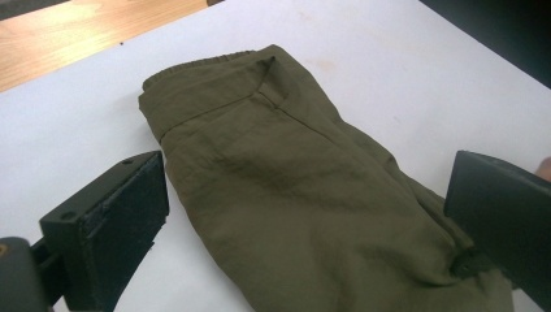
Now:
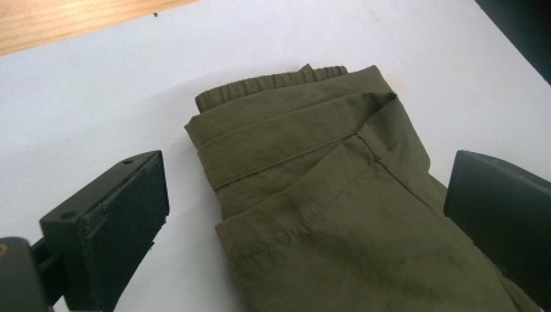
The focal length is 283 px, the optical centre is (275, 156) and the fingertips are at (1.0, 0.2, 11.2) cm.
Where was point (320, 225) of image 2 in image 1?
[230, 152]
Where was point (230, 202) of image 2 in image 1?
[166, 145]
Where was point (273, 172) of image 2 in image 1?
[194, 121]
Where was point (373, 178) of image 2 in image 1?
[276, 120]
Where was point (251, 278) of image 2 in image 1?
[186, 195]
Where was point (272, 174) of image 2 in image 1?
[193, 123]
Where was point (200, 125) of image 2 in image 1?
[143, 100]
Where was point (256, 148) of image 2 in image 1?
[179, 107]
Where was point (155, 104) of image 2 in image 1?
[124, 103]
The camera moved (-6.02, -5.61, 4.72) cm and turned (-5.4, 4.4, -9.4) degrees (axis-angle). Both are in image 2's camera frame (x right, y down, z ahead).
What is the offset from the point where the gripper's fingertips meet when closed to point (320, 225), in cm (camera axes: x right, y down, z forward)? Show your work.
In image 1: (230, 152)
Lens distortion: small
Without the rotation = (230, 152) rotated by (5.4, -4.4, 9.4) degrees = (211, 116)
Parallax in x = 211 - 320 = -109 px
Pixels from centre = 211 - 275 = -64 px
Depth = (focal length · move right - pixels from centre · move ahead) / parallax = (283 · (-6.02) - (-64) · 4.72) / (-109) = (-1703.66 - (-302.08)) / (-109) = -1401.58 / (-109) = 12.9 cm
Right of the camera = (x - centre x) · depth / focal length = (320 - 275) · 12.9 / 283 = 2.1 cm
Down from the camera = (y - centre y) · depth / focal length = (225 - 156) · 12.9 / 283 = 3.1 cm
Offset = (right, down, depth) - fingertips = (2.1, 3.1, 12.9) - (1.0, 0.2, 11.2) = (1.1, 2.9, 1.7) cm
Between the fingers? no
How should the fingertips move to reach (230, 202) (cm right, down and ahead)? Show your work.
In image 1: (166, 145)
Lens distortion: small
Without the rotation = (166, 145) rotated by (5.4, -4.4, 9.4) degrees = (145, 97)
Parallax in y = 97 - 202 = -105 px
Pixels from centre = 97 - 156 = -59 px
Depth = (focal length · move down - pixels from centre · move ahead) / parallax = (283 · (-5.61) - (-59) · 4.72) / (-105) = (-1587.63 - (-278.48)) / (-105) = -1309.15 / (-105) = 12.5 cm
Right of the camera = (x - centre x) · depth / focal length = (230 - 275) · 12.5 / 283 = -2.0 cm
Down from the camera = (y - centre y) · depth / focal length = (202 - 156) · 12.5 / 283 = 2.0 cm
Offset = (right, down, depth) - fingertips = (-2.0, 2.0, 12.5) - (1.0, 0.2, 11.2) = (-3.0, 1.8, 1.3) cm
Between the fingers? no
